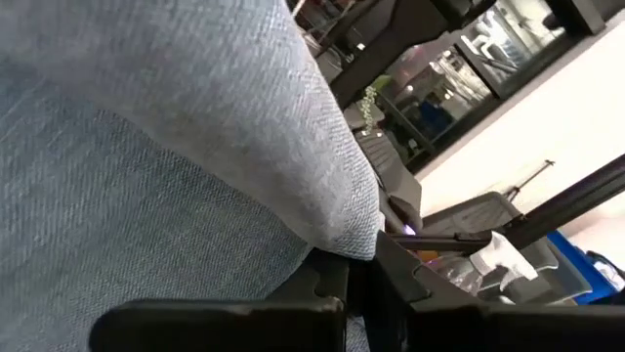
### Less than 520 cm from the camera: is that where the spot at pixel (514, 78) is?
yes

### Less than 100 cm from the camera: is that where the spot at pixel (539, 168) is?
no

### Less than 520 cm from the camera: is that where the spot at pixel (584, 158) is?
yes

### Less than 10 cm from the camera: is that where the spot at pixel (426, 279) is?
yes

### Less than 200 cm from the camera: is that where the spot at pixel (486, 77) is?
no

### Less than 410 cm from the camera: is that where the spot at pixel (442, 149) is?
yes

